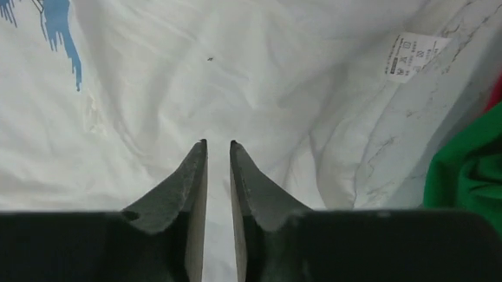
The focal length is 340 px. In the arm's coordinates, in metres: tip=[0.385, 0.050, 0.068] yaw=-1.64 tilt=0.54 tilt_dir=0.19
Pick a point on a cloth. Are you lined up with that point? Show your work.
Cloth: at (464, 177)
Spot straight below the gripper: (231, 112)
Gap right in the image: about 0.114 m
Gap up in the image: about -0.016 m
Image right, in the arm's axes = (cos(yaw), sin(yaw)) = (cos(-1.64), sin(-1.64)) = (-0.069, -0.998)
Image up, in the arm's axes = (-sin(yaw), cos(yaw)) = (0.998, -0.069)
Move = gap right * image right + gap up * image up = 0.114 * (-0.069, -0.998) + (-0.016) * (0.998, -0.069) = (-0.024, -0.113) m
Goal = tip + move = (0.385, 0.050) + (-0.024, -0.113) = (0.361, -0.063) m
Distance to move = sqrt((-0.024)^2 + (-0.113)^2) = 0.116 m
Lined up (within 0.02 m)? 0.116 >= 0.02, so no
